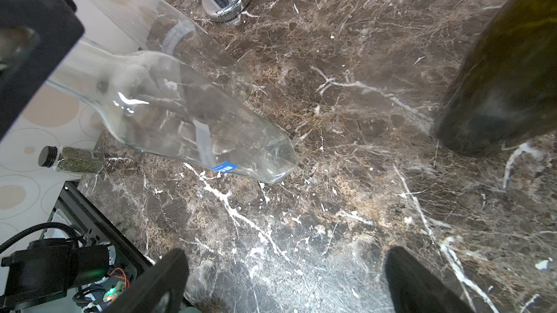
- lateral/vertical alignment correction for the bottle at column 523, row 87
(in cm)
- For a straight-on approach to the bottle at column 523, row 87, shift the end effector 13.4 centimeters right and 5.6 centimeters up.
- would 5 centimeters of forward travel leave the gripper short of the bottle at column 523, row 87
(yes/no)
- Yes
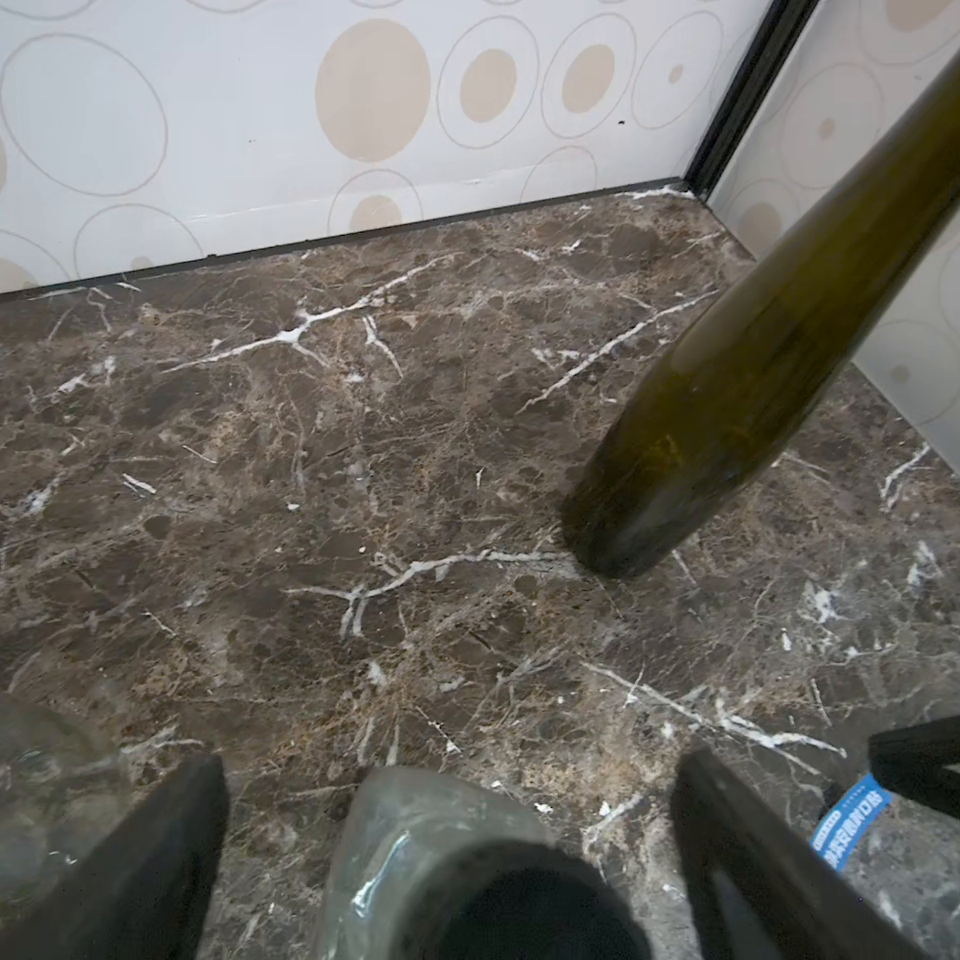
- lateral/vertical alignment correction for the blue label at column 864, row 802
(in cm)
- For a straight-on approach to the blue label at column 864, row 802, shift the end effector 24.9 centimeters right and 21.6 centimeters down.
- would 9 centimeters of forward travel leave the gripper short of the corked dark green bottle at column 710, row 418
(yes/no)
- Yes
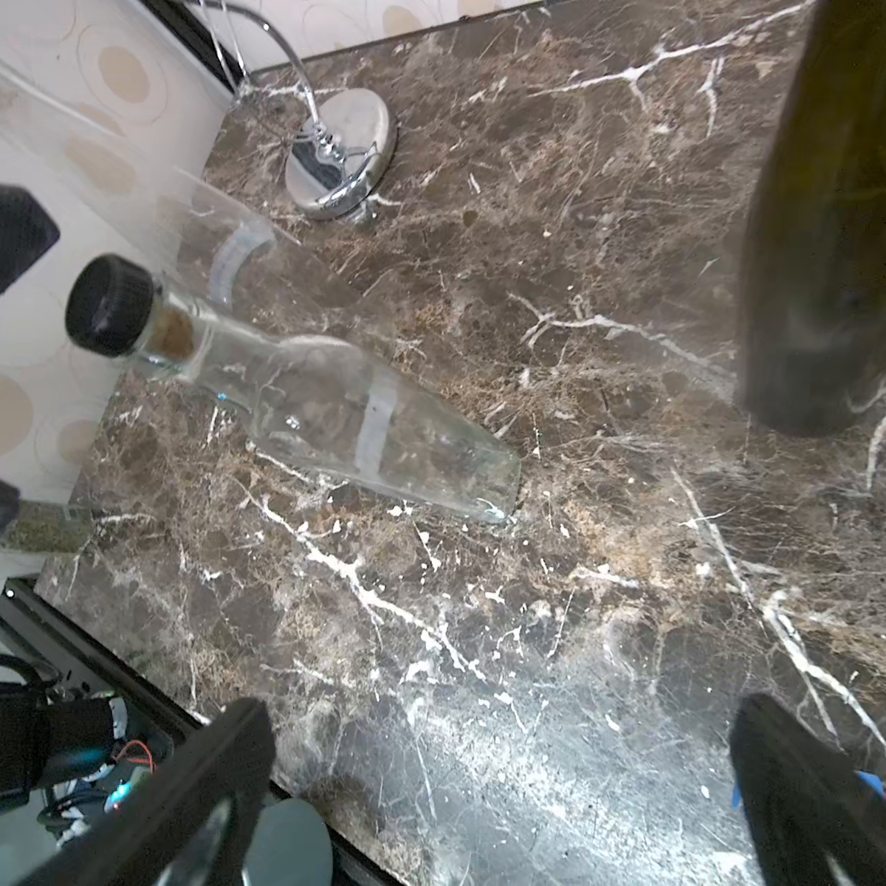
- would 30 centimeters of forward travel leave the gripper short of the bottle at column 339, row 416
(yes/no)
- No
